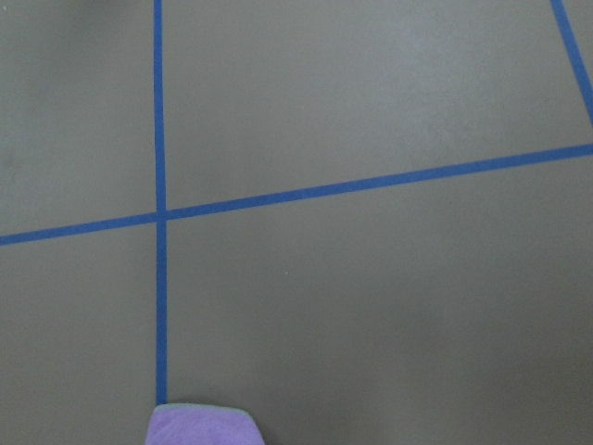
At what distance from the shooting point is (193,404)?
34.7 centimetres

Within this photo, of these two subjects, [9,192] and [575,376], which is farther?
[9,192]

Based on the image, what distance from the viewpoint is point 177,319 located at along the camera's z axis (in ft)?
1.241

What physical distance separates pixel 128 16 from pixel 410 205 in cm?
37.8

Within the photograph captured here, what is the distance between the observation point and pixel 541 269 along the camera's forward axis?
33.4 centimetres

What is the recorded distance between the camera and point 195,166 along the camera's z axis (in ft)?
1.361

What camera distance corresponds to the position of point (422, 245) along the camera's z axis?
0.356m

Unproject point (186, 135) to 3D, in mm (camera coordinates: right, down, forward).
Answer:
(-110, -85, 426)

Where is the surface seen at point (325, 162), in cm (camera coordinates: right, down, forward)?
(2.6, -5.3, 39.1)

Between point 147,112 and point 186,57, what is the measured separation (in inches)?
2.85

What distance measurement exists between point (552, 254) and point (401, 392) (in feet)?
0.526

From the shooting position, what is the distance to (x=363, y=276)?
1.175 ft

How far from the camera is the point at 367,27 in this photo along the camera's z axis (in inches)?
16.56

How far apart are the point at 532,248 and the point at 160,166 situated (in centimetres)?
34.0

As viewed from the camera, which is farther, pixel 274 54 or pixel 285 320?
pixel 274 54

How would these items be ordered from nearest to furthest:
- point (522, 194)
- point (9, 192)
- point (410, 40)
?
point (522, 194), point (410, 40), point (9, 192)

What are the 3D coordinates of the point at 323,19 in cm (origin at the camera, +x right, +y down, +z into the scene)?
(2.6, -20.4, 43.2)

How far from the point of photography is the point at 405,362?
33.5cm

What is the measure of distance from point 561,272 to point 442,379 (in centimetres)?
12.4

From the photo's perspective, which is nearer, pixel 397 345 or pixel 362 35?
pixel 397 345

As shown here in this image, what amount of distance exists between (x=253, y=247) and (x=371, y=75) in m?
0.197

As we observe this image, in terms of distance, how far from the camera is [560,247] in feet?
1.102

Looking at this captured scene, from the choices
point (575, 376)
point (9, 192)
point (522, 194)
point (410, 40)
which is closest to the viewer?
point (575, 376)
